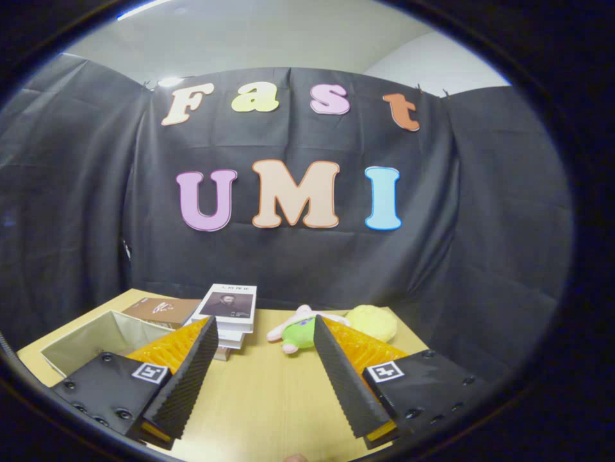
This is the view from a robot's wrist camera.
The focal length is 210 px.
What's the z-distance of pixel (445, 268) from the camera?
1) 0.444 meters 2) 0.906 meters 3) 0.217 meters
2) 0.906 meters
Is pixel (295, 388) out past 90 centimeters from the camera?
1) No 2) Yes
1) No
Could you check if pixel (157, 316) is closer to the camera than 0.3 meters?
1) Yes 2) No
2) No
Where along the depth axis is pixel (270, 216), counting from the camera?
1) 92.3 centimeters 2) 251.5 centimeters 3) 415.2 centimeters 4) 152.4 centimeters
1) 92.3 centimeters
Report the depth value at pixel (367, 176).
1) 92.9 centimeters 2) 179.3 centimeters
1) 92.9 centimeters
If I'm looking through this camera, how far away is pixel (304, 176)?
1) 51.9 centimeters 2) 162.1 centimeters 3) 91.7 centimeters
3) 91.7 centimeters
